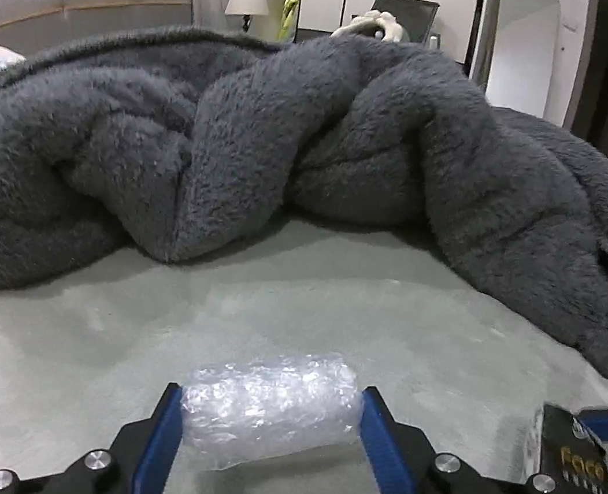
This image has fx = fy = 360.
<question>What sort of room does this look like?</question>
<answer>A bedroom.</answer>
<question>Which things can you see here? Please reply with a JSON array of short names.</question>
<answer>["fluffy dark grey blanket", "pale grey bed cover", "bubble-wrapped item", "black and blue gripper jaws", "dark box with gold lettering", "lamp"]</answer>
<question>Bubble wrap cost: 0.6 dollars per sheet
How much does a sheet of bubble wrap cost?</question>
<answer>A sheet of bubble wrap costs 0.6 dollars.</answer>
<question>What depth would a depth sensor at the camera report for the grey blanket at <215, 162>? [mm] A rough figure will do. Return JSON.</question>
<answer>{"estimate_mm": 234}</answer>
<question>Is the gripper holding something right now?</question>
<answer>Yes, it has something wrapped in clear plastic between its jaws.</answer>
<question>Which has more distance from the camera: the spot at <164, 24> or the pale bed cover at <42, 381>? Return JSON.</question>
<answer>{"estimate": "spot at <164, 24>"}</answer>
